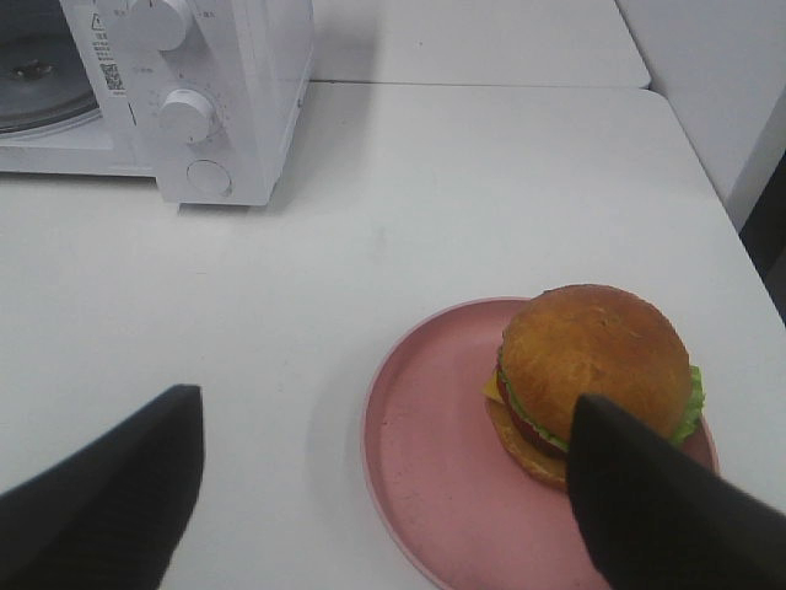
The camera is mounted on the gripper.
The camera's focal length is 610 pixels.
The arm's lateral step to align the jaws with the burger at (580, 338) is 10.0 cm right.
The arm's lateral step to align the jaws with the pink plate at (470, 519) is 4.6 cm right.
The arm's lateral step to align the jaws with the round button at (162, 23) is 14.3 cm left.
The fingertips would draw even with the pink plate after a forward move of 16.9 cm.
